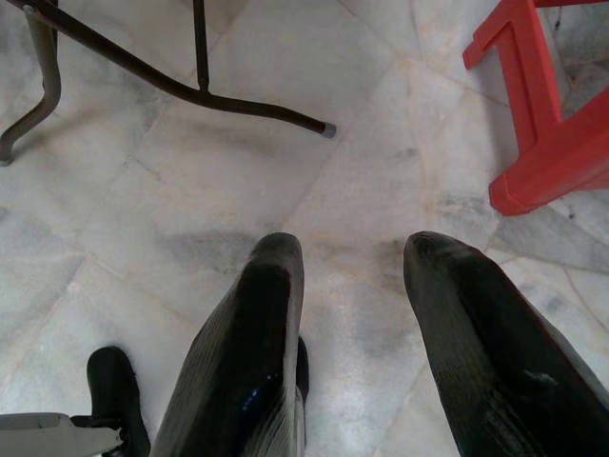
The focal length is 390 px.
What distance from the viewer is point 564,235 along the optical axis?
670mm

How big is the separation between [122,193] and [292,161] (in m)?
0.32

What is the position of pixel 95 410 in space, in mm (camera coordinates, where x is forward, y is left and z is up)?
(592, 325, -287)

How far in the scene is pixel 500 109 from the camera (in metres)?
0.72

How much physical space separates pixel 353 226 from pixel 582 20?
2.066 feet

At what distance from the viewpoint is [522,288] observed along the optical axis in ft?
2.15

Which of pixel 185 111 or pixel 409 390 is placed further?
pixel 185 111

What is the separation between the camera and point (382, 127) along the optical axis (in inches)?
28.25

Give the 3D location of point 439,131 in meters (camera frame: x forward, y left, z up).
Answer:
(0.712, -0.249, 0.175)

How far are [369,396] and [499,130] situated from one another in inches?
20.80

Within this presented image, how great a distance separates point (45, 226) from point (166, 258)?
0.792ft

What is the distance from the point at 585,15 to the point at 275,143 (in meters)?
0.67

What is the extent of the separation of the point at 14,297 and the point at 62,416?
0.999ft

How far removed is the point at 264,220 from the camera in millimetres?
686

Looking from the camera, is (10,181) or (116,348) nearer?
(116,348)

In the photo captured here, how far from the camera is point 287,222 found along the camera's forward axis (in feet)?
2.25

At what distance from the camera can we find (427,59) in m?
0.75

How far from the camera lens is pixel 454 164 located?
27.47 inches

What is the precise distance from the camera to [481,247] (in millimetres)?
669

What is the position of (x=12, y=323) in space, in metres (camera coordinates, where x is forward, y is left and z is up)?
(0.667, 0.511, -0.170)

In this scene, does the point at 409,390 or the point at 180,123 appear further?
the point at 180,123
